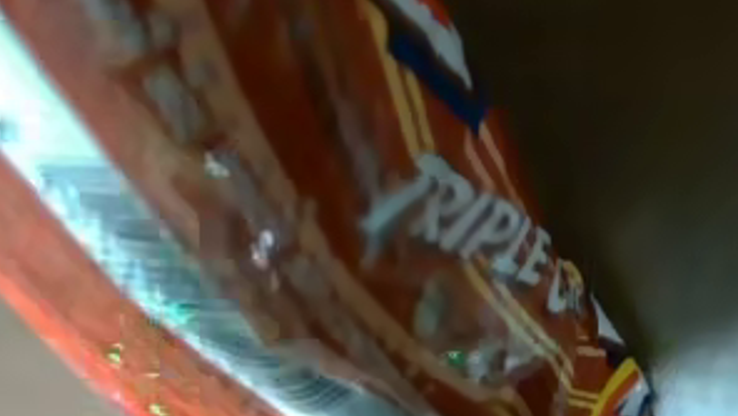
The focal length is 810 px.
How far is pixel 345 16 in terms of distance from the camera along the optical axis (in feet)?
0.239

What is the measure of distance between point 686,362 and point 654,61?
0.032 metres

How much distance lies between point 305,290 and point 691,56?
4.2 centimetres

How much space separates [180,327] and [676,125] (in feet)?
0.176

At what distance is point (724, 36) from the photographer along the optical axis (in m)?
0.064

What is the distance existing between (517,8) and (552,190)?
0.72 inches

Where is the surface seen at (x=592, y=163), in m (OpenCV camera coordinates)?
(0.021, -0.004, 0.074)

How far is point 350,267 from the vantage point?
0.264ft

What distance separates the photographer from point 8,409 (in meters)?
0.132

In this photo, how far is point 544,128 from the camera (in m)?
0.075

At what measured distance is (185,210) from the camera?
7.9 cm

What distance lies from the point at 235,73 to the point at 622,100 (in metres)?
0.034

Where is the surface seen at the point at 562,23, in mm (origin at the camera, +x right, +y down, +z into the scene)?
(17, -16, 69)

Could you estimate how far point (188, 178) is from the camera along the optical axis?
0.253ft

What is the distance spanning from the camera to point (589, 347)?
0.084 metres

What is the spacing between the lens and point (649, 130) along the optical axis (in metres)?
0.069

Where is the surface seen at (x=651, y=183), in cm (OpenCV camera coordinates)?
(2.6, -0.2, 7.2)
